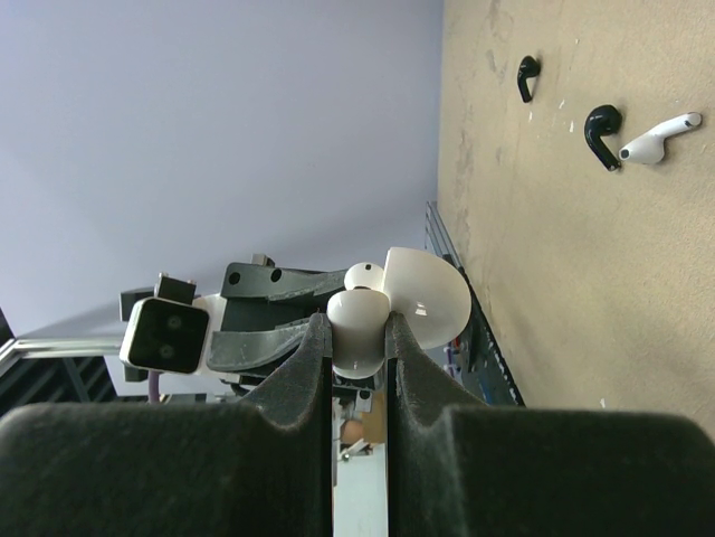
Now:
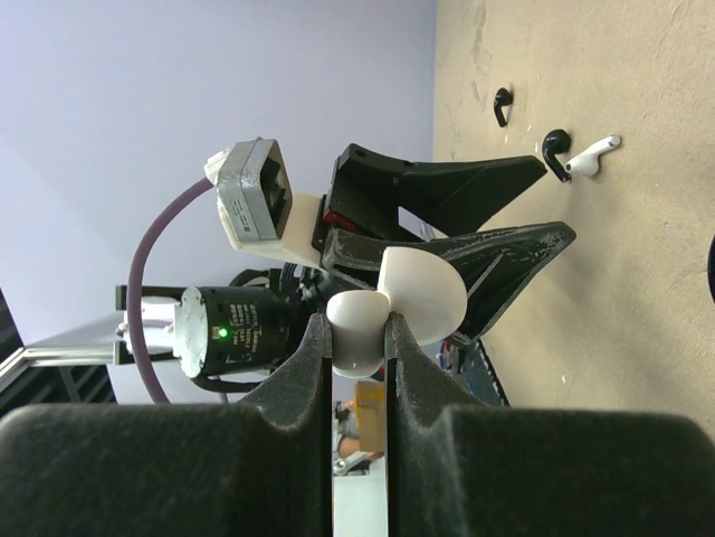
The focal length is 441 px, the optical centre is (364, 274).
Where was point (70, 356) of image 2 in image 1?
[64, 347]
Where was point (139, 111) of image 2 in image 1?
[123, 88]
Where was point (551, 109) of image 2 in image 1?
[594, 79]
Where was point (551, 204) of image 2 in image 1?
[590, 197]
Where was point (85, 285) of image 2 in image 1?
[75, 275]
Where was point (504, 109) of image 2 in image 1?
[529, 81]
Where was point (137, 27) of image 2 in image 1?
out of view
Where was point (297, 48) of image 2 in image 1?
[292, 17]
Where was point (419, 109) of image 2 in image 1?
[425, 83]
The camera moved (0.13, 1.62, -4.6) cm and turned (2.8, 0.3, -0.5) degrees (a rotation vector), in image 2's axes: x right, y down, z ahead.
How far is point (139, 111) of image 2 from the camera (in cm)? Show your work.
Match in image 1: (123, 88)
Lens distortion: small
Corrected for the turn = (123, 88) rotated by (-2.8, -0.3, 0.5) degrees = (126, 110)
Shift in x = 126 − 139 = -13 px
Pixels from centre = 126 − 364 = -238 px
Depth = (focal length × move right − pixels from centre × move ahead) / shift = (441 × 0.13 − (-238) × (-4.6)) / (-13) = (57.33 − 1094.8) / (-13) = -1037.47 / (-13) = 79.8 cm
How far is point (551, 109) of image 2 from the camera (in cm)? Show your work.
Match in image 1: (594, 79)
Lens distortion: small
Corrected for the turn = (594, 79) rotated by (-2.8, -0.3, 0.5) degrees = (588, 107)
Shift in x = 588 − 551 = 37 px
Pixels from centre = 588 − 364 = 224 px
Depth = (focal length × move right − pixels from centre × move ahead) / shift = (441 × 0.13 − 224 × (-4.6)) / 37 = (57.33 − (-1030.4)) / 37 = 1087.73 / 37 = 29.4 cm
